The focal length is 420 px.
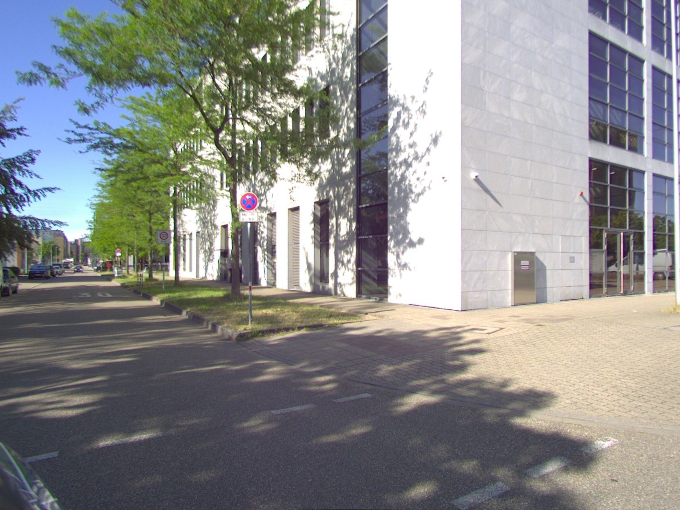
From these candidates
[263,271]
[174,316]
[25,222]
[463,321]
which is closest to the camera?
[463,321]

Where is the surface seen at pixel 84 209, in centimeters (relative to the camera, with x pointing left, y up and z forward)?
(2978, 519, 5026)

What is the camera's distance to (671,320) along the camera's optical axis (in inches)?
373

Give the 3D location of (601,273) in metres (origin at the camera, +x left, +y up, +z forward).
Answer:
(-10.10, -0.71, 16.15)

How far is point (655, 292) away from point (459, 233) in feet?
40.3

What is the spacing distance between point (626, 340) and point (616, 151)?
1243 cm

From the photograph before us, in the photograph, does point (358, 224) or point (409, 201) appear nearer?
point (409, 201)

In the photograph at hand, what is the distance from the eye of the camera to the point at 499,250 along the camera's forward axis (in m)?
13.0

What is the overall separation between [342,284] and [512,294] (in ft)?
23.0

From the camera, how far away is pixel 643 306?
43.1ft

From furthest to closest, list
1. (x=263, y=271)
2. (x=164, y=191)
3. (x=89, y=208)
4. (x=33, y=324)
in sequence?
1. (x=89, y=208)
2. (x=263, y=271)
3. (x=164, y=191)
4. (x=33, y=324)

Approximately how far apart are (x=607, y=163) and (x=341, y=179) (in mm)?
10579

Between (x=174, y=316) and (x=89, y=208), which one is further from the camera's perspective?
(x=89, y=208)

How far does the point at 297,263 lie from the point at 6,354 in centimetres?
1498

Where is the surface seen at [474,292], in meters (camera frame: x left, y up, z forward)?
(-3.94, -1.06, 12.31)

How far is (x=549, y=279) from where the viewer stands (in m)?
14.3

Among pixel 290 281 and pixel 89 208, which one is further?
pixel 89 208

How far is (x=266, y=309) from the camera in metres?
13.2

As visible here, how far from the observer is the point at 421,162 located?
13.6 metres

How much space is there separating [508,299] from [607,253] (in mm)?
6243

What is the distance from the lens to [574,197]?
595 inches

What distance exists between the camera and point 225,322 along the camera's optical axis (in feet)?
35.1

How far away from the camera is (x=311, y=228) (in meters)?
20.2
